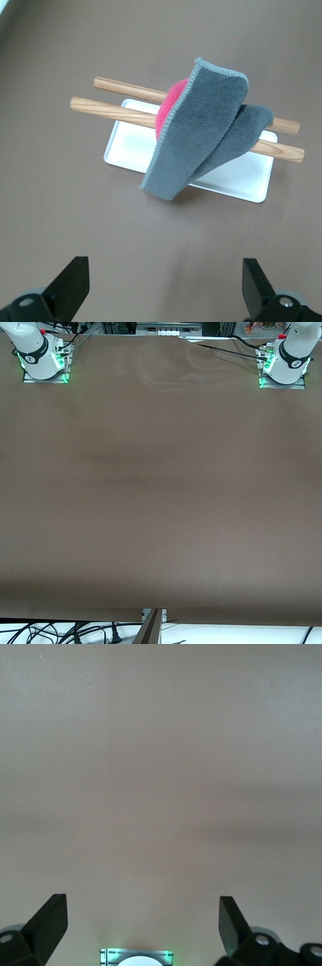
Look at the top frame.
Checking: how far is the rack at <276, 149> from my camera right now?
Close to 238 mm.
Checking: how far is the towel at <197, 133> from my camera right now?
Close to 241 mm.
Checking: how far is the surface at <9, 183> from my camera right now?
Close to 406 mm.
